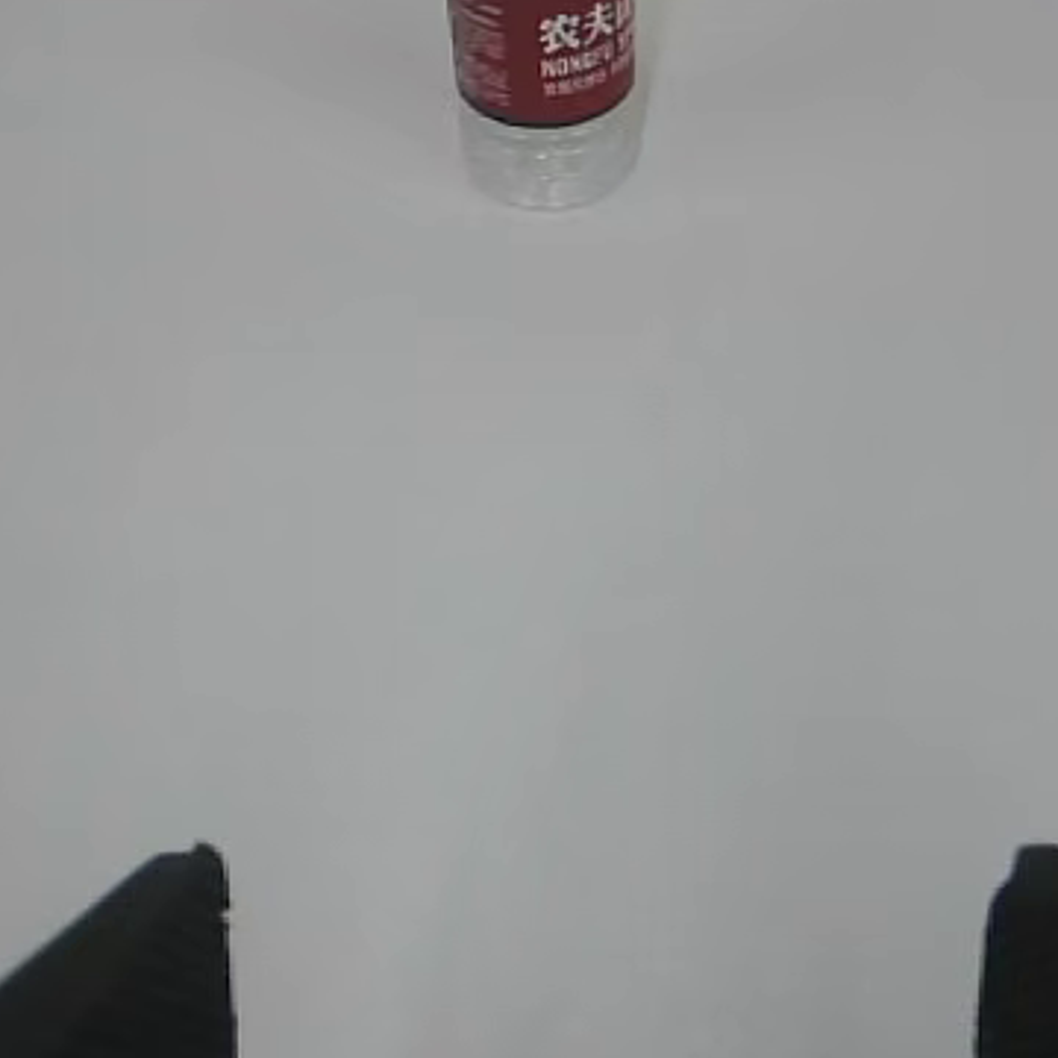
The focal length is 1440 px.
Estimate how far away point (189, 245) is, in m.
0.50
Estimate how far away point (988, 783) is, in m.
0.38
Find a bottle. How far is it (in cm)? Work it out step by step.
Location: (542, 16)
Edges: (455, 77), (632, 74)
Size in the image = sqrt((632 - 455)^2 + (77 - 74)^2) = 177 px
Physical size: about 5.9 cm
Depth = focal length * physical size / size in the image = 1440 * 5.9 / 177 = 48.0 cm
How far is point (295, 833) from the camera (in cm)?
36.8
